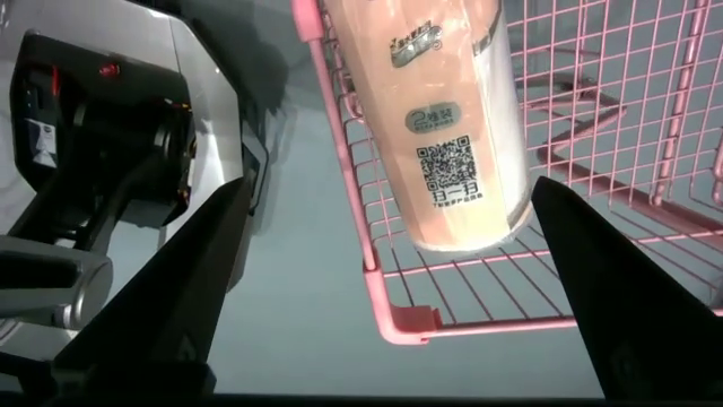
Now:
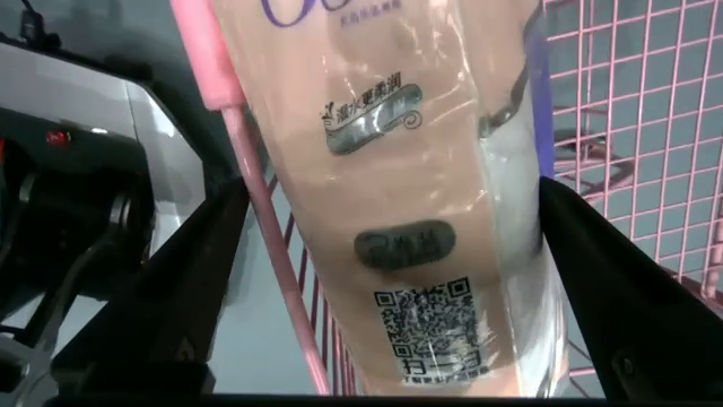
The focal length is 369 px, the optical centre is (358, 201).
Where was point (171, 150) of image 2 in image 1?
[210, 85]
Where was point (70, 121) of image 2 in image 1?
[118, 55]
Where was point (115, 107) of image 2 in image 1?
[160, 43]
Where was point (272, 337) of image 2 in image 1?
[288, 262]
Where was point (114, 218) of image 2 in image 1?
[158, 142]
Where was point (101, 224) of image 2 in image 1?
[146, 147]
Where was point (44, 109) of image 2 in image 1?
[96, 42]
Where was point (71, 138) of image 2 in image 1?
[120, 71]
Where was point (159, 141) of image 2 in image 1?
[200, 76]
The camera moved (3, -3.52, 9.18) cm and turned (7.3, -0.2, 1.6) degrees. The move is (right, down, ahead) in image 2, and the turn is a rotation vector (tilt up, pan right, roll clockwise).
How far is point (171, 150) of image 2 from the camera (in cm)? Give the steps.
Match in image 1: (210, 85)
Lens distortion: small
Corrected for the turn = (210, 85) rotated by (-7.3, 0.2, -1.6) degrees = (213, 139)
Shift in x = 213 - 171 = 42 px
Pixels from centre = 213 - 358 = -145 px
Depth = (focal length · move right - pixels from centre · move ahead) / shift = (369 · 3 - (-145) · 9.18) / 42 = (1107 - (-1331.1)) / 42 = 2438.1 / 42 = 58.0 cm
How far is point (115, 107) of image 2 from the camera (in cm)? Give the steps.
Match in image 1: (160, 43)
Lens distortion: small
Corrected for the turn = (160, 43) rotated by (-7.3, 0.2, -1.6) degrees = (167, 101)
Shift in x = 167 - 115 = 52 px
Pixels from centre = 167 - 358 = -191 px
Depth = (focal length · move right - pixels from centre · move ahead) / shift = (369 · 3 - (-191) · 9.18) / 52 = (1107 - (-1753.38)) / 52 = 2860.38 / 52 = 55.0 cm
